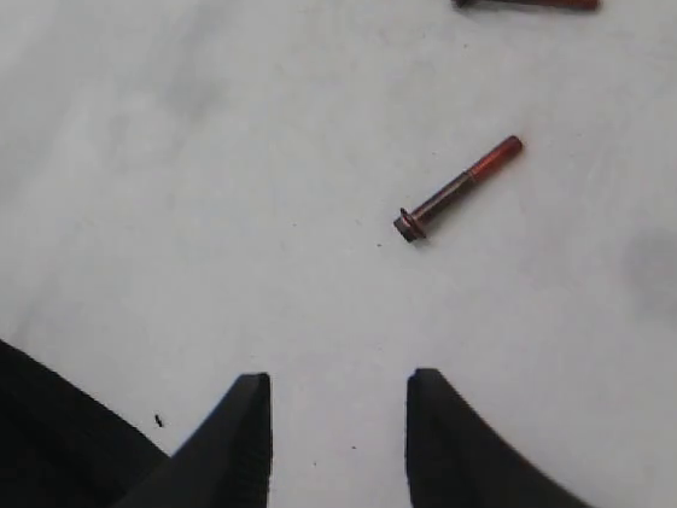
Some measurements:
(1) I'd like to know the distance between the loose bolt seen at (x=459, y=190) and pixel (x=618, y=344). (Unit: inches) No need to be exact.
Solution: around 4 inches
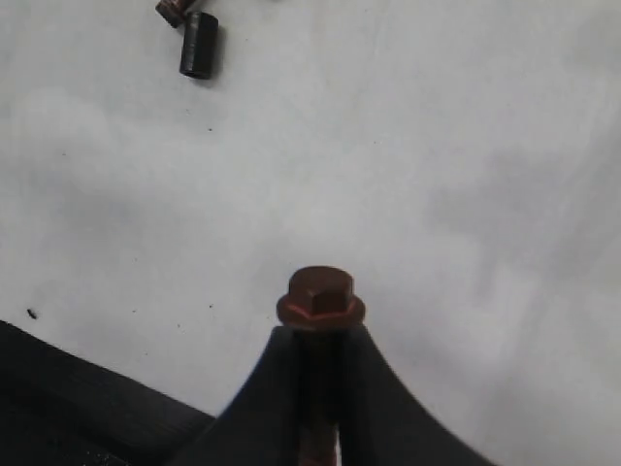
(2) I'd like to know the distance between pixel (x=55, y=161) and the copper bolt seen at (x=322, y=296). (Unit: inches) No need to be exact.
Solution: around 11 inches
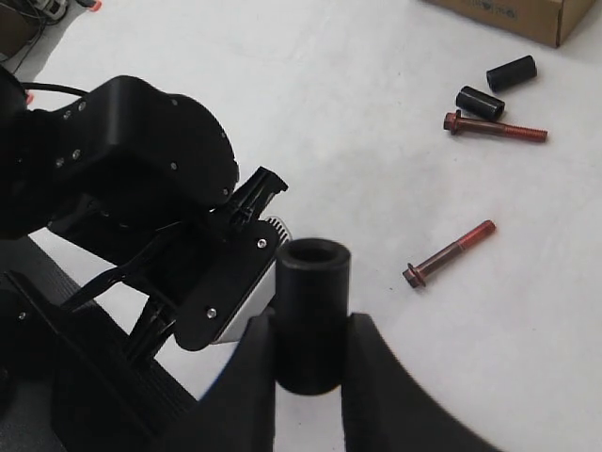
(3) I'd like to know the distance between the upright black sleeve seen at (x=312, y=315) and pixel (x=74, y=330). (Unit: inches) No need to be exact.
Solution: around 18 inches
